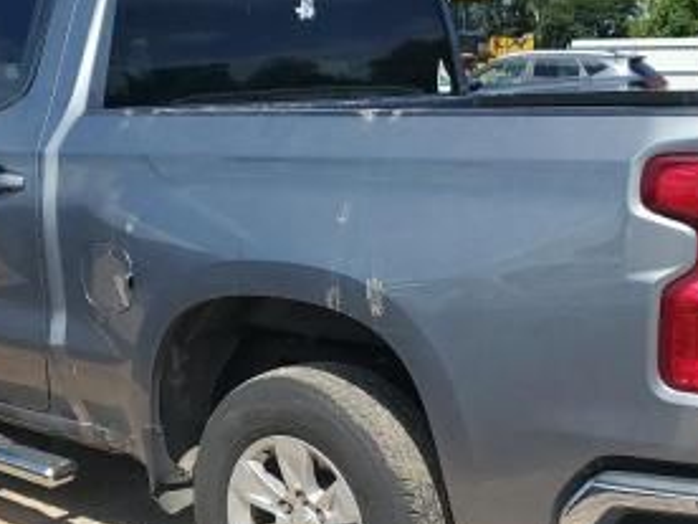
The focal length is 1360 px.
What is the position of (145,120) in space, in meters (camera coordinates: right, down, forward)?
(-0.58, -0.40, 3.89)

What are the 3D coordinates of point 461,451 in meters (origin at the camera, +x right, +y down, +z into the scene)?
(0.27, 0.45, 3.23)

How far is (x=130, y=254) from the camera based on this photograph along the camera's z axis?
3867mm

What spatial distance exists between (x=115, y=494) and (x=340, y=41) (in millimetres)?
1917

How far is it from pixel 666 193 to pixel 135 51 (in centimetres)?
200

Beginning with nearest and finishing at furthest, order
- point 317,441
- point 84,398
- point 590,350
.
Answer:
point 590,350, point 317,441, point 84,398

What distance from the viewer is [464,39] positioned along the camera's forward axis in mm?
5966

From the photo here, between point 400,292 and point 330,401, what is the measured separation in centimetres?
41

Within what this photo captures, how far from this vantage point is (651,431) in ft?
9.51

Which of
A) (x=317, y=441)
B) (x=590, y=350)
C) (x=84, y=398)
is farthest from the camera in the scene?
(x=84, y=398)

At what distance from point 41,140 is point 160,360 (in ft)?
2.59

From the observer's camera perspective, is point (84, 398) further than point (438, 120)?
Yes

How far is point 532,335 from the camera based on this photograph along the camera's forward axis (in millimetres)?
3035

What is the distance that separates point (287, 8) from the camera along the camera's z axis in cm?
470

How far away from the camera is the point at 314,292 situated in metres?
3.43

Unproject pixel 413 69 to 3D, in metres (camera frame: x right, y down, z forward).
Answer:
(0.24, -0.72, 5.21)

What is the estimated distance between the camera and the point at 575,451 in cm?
302

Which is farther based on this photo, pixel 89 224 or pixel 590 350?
pixel 89 224

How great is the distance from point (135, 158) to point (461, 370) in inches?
48.6

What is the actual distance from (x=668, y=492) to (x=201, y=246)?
145 centimetres

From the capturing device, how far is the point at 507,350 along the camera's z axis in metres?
3.09

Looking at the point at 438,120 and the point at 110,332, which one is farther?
the point at 110,332

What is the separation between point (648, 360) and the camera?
287cm
